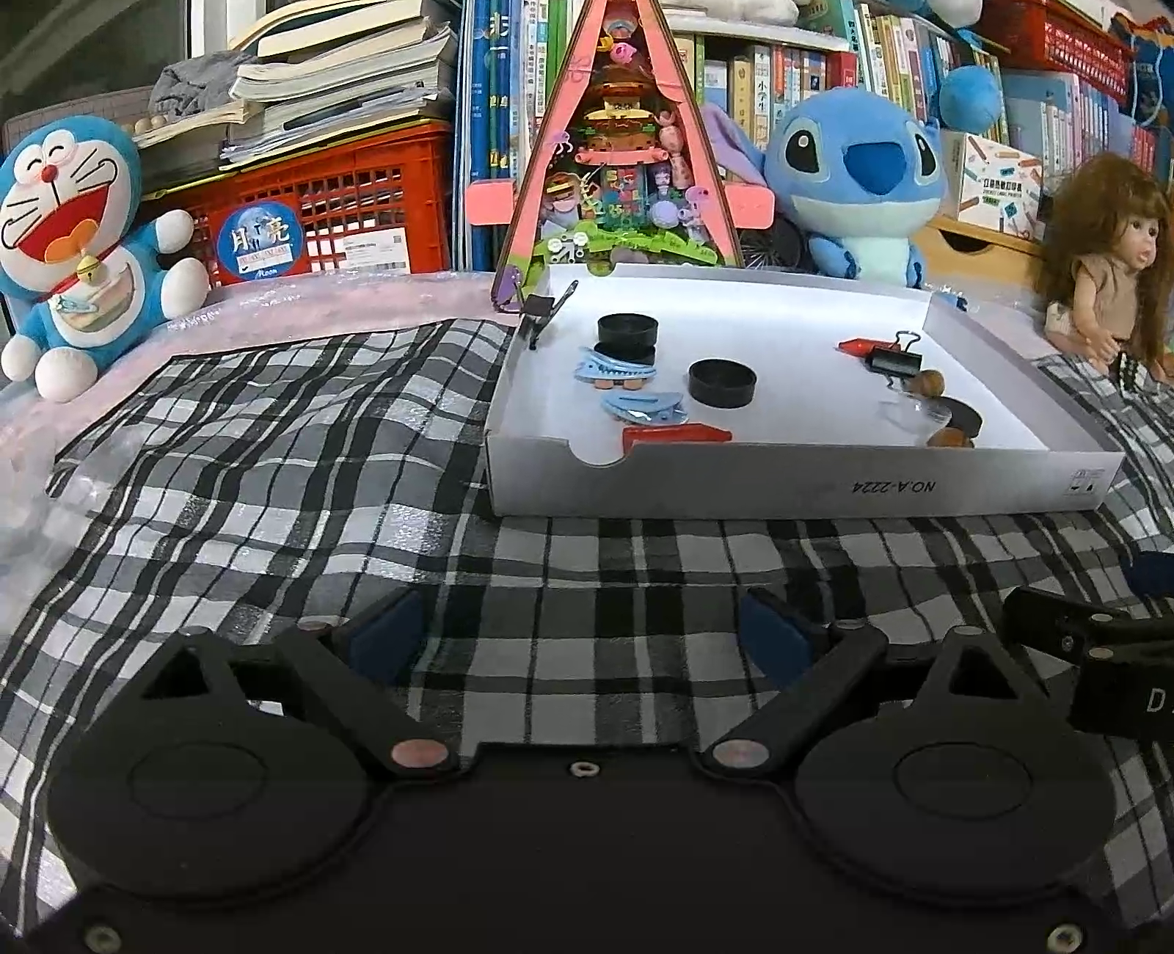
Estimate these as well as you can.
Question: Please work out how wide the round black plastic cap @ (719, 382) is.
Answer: Close to 0.032 m.

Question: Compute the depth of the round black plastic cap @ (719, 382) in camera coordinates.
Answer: Depth: 0.250 m.

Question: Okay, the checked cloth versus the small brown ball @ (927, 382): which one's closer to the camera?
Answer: The checked cloth sits closer.

